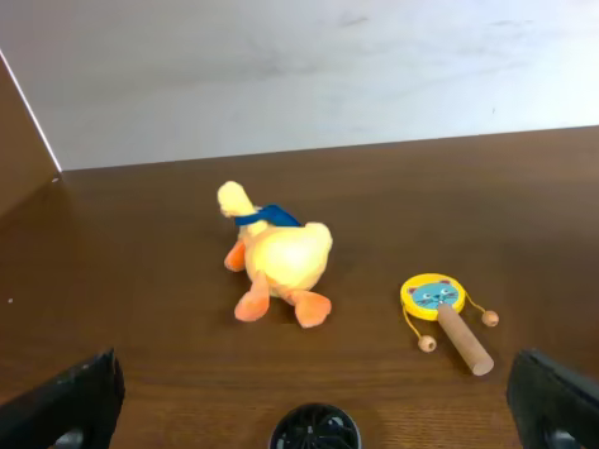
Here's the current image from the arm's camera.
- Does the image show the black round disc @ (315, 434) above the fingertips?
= no
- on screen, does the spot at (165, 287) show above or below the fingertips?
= above
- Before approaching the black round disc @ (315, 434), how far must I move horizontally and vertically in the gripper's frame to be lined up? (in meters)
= 0.001 left; 0.136 down
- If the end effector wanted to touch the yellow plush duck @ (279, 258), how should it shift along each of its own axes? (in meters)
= 0.032 left; 0.096 down; 0.218 forward
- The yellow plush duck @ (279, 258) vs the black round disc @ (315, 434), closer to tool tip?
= black round disc
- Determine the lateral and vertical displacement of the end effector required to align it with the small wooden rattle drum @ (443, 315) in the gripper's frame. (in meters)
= 0.094 right; 0.121 down
